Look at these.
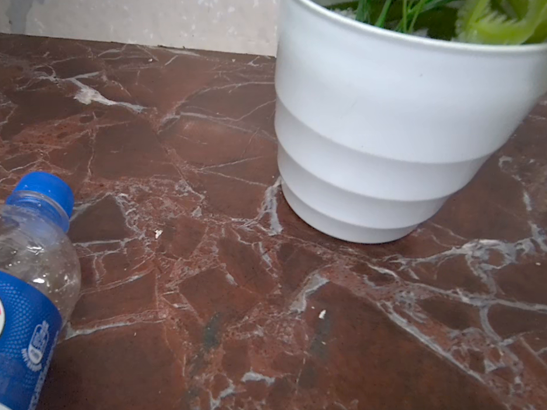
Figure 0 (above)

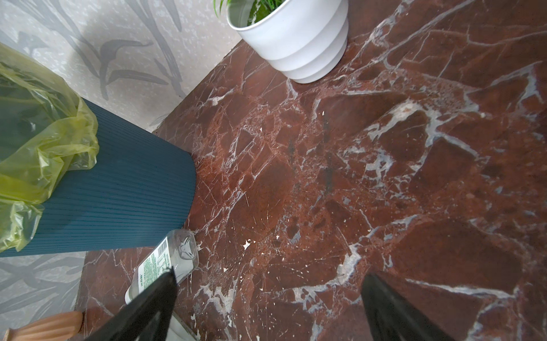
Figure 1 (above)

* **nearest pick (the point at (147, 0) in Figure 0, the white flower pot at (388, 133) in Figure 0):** the white flower pot at (388, 133) in Figure 0
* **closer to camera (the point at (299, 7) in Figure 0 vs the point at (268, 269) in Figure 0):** the point at (299, 7) in Figure 0
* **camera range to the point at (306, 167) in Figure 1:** 24 centimetres
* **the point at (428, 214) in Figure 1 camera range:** 16 centimetres
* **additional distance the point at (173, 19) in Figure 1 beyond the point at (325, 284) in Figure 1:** 20 centimetres
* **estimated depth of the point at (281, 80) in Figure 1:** 31 centimetres
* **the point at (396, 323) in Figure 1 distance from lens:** 7 centimetres
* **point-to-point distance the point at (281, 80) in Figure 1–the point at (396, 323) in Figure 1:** 31 centimetres
